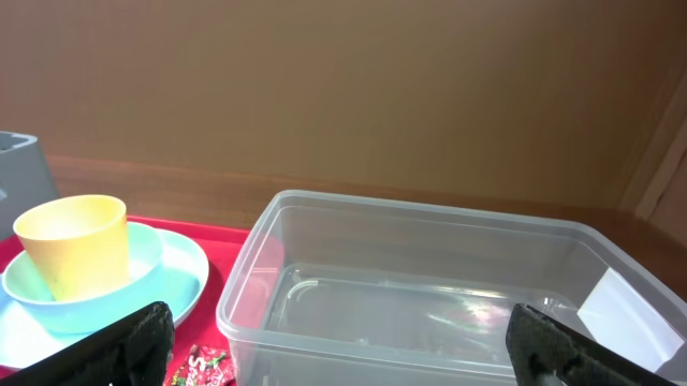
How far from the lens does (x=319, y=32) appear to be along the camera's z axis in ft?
1.705

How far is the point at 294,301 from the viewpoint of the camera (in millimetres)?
349

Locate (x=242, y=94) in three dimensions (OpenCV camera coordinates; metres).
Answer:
(-0.159, -0.158, 0.565)

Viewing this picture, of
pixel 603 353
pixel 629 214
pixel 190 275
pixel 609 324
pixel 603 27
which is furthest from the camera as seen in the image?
pixel 629 214

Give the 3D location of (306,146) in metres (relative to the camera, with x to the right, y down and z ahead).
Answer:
(-0.058, -0.078, 0.599)

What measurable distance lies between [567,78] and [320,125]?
1.289 ft

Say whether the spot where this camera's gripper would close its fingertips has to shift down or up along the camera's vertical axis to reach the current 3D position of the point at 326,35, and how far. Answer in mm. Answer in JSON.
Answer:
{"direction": "up", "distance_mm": 269}

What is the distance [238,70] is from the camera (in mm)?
548

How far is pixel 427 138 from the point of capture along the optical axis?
0.585 metres

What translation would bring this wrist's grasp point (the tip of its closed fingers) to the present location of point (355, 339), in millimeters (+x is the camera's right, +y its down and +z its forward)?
(14, 99, 220)

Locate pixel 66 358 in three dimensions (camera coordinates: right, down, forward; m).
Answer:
(-0.049, 0.030, 0.062)

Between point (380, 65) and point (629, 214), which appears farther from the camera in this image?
point (629, 214)

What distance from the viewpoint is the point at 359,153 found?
0.601 meters

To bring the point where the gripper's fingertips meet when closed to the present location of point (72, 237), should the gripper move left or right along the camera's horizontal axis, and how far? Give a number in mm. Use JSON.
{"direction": "left", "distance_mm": 202}

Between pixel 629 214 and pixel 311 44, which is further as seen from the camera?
pixel 629 214

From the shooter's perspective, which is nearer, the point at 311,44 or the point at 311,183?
the point at 311,44

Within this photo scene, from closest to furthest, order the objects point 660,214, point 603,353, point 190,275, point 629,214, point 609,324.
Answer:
point 603,353 → point 609,324 → point 190,275 → point 660,214 → point 629,214

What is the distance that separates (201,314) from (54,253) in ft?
0.413

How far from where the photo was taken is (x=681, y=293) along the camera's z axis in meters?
0.423

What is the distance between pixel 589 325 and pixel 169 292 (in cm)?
39.9

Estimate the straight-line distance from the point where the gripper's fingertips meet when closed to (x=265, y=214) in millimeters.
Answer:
218

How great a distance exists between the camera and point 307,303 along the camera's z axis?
34.7cm

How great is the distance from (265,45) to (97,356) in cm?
53.5

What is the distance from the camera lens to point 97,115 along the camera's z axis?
58.9 cm

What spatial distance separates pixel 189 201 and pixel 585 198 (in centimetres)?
67.3

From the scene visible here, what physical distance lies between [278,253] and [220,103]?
0.340 metres

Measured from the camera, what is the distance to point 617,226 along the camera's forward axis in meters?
0.565
